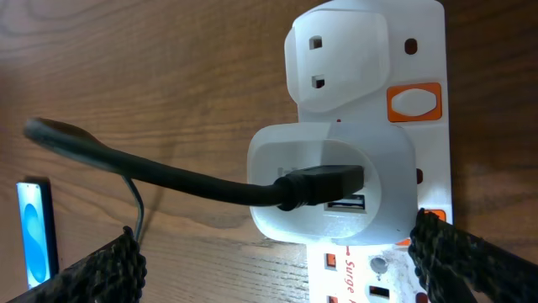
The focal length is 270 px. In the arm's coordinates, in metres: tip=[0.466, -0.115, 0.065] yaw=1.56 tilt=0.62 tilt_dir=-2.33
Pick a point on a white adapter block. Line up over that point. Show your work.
White adapter block: at (294, 146)
Where the gripper would land: (287, 234)
Offset right in the picture ~ 0.004 m
Offset up in the picture ~ 0.036 m
Picture right, in the arm's axes = (cos(yaw), sin(yaw)) = (cos(1.56), sin(1.56)) = (0.011, 1.000)
Picture up, in the arm's axes = (-sin(yaw), cos(yaw)) = (-1.000, 0.011)
Move = offset right * picture right + offset up * picture up = 0.004 * (0.011, 1.000) + 0.036 * (-1.000, 0.011) = (-0.036, 0.004) m
Target = tip + move = (0.466, -0.115) + (-0.036, 0.004) = (0.430, -0.111) m
Length of the move = sqrt((-0.036)**2 + 0.004**2) = 0.036 m
Already lined up (within 0.02 m)? 0.036 >= 0.02, so no
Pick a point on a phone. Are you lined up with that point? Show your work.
Phone: at (34, 188)
Where the gripper would land: (287, 234)
Offset right in the picture ~ -0.359 m
Offset up in the picture ~ -0.018 m (as if seen from straight overhead; perspective puts the point's pixel above the landing spot)
Picture right, in the arm's axes = (cos(yaw), sin(yaw)) = (cos(1.56), sin(1.56)) = (0.011, 1.000)
Picture up, in the arm's axes = (-sin(yaw), cos(yaw)) = (-1.000, 0.011)
Move = offset right * picture right + offset up * picture up = -0.359 * (0.011, 1.000) + (-0.018) * (-1.000, 0.011) = (0.014, -0.359) m
Target = tip + move = (0.466, -0.115) + (0.014, -0.359) = (0.480, -0.474) m
Length of the move = sqrt(0.014**2 + (-0.359)**2) = 0.359 m
Lined up (within 0.02 m)? 0.359 >= 0.02, so no
